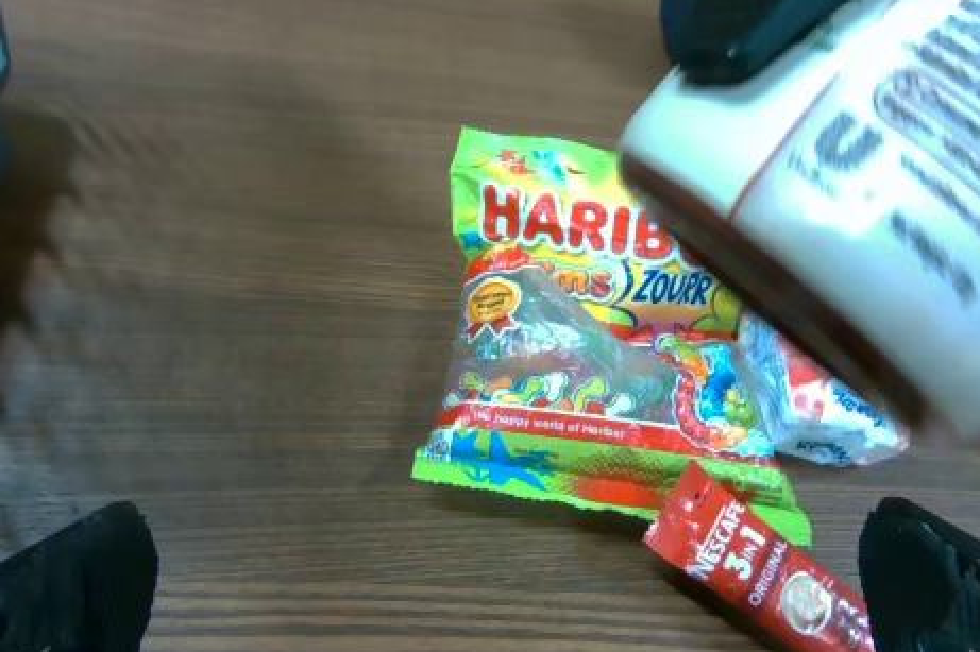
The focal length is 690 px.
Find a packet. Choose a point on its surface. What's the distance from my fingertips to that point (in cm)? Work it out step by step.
Where the fingertips would meet: at (506, 541), depth ≈ 9.5 cm
Packet: at (715, 540), depth ≈ 22.5 cm
Ahead = object depth − fingertip depth = 22.5 − 9.5 = 13.0 cm
Right of the fingertips ≈ 6.7 cm
Down from the fingertips ≈ 4.6 cm
Straight-line distance = √(ahead² + right² + down²) = √(13.0² + 6.7² + 4.6²) = 15.3 cm
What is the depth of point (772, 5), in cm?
7.8
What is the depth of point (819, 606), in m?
0.218
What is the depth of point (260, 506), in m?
0.227
